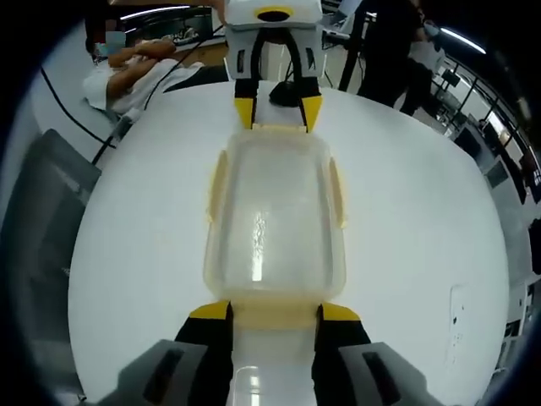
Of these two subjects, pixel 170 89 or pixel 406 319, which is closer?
pixel 406 319

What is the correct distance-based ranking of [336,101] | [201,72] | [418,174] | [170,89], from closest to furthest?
[418,174]
[336,101]
[170,89]
[201,72]

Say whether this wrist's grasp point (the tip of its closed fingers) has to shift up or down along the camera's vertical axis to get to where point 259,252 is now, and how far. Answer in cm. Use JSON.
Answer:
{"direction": "up", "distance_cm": 2.5}

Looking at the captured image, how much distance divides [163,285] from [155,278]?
0.038ft

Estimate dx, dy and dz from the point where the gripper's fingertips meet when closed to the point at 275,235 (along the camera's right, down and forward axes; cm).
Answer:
(-0.9, -3.9, 2.3)

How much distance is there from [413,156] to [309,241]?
0.964 ft

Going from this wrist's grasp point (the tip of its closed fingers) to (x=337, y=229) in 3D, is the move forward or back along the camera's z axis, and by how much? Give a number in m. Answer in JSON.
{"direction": "forward", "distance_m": 0.037}

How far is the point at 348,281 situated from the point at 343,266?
1.6cm

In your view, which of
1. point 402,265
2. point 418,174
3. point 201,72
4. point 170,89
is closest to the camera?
point 402,265

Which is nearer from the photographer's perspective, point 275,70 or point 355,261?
point 355,261

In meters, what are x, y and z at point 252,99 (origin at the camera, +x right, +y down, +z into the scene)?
(-0.021, -0.125, 0.161)

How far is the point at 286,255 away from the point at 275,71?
1875 mm

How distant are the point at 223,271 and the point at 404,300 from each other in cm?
19.6

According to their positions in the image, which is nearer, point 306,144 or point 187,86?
point 306,144

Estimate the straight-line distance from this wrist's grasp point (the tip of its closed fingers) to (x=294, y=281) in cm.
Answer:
1.0

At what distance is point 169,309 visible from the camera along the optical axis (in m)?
0.134

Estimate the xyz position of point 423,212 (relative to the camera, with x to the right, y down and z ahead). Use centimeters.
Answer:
(22.5, -0.5, 19.5)

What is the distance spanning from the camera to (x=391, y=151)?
0.802ft

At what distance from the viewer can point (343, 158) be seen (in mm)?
224

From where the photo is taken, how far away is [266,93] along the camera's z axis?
29.9 cm

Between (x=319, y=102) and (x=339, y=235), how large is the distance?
144 millimetres

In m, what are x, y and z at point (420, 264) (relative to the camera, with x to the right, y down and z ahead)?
(0.188, 0.061, 0.161)

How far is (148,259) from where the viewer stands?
0.501ft

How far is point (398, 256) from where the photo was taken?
165 mm

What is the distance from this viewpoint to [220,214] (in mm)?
158

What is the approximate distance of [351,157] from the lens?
226mm

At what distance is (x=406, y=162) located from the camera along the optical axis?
0.778 feet
